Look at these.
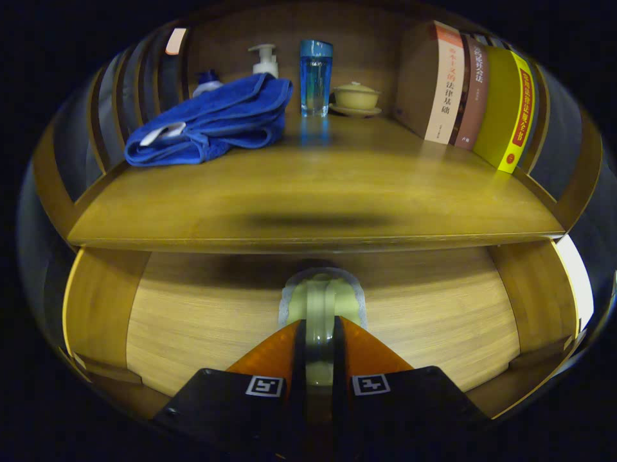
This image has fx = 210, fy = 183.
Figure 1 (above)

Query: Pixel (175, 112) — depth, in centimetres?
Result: Maybe 15.9 cm.
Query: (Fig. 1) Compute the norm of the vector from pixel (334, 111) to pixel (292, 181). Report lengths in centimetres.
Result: Roughly 28.6 cm in a straight line.
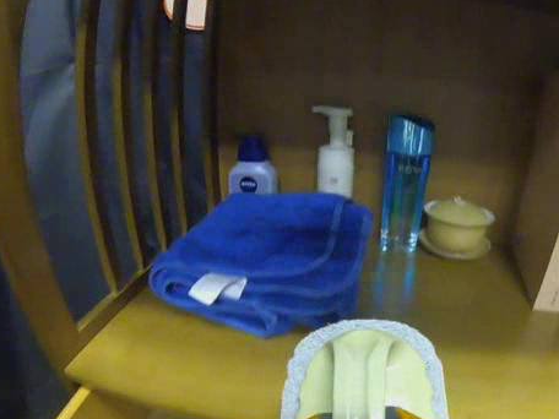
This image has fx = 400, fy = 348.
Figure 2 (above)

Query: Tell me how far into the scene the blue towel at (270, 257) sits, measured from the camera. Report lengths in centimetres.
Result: 34.8 cm from the camera.
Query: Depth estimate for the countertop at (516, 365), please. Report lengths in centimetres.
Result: The camera is 26.4 cm from the countertop at (516, 365).
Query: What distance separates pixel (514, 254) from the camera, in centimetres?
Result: It's roughly 45.7 cm from the lens.
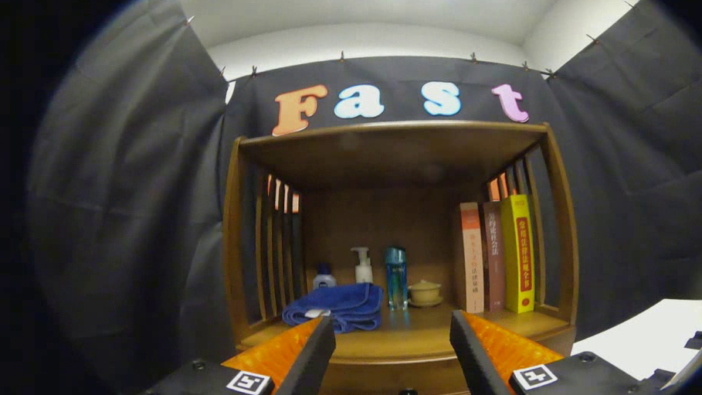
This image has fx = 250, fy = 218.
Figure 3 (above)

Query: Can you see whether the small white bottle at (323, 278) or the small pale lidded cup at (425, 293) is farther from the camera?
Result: The small white bottle, it's more distant.
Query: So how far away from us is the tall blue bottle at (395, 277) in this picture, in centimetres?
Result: It's roughly 61.5 cm from the lens.
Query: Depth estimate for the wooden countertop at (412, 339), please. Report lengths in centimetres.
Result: Its depth is about 35.3 cm.
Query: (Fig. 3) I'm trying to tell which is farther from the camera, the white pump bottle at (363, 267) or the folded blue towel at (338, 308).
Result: Probably the white pump bottle.
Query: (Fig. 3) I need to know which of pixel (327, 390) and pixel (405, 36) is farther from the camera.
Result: That's pixel (405, 36).
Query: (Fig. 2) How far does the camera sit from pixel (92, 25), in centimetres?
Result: Pixel (92, 25) sits about 28.5 cm away.
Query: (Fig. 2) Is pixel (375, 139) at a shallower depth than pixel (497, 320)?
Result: No
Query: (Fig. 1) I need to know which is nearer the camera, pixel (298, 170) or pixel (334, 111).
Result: Pixel (298, 170) sits closer.
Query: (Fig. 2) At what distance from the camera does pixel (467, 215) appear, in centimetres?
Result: That's 43.2 cm.
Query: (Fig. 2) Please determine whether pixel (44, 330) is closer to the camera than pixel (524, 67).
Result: Yes
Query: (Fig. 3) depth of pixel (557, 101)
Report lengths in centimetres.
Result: The depth is 115.9 cm.
